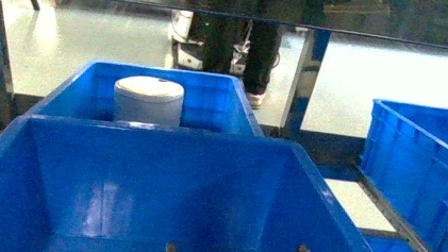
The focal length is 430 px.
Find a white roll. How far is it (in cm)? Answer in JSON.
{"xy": [149, 102], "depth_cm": 83.4}
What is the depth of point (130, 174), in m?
0.56
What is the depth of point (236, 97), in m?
0.84
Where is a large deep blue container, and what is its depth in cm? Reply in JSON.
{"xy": [111, 179], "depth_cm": 56.1}
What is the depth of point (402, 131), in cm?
82.9
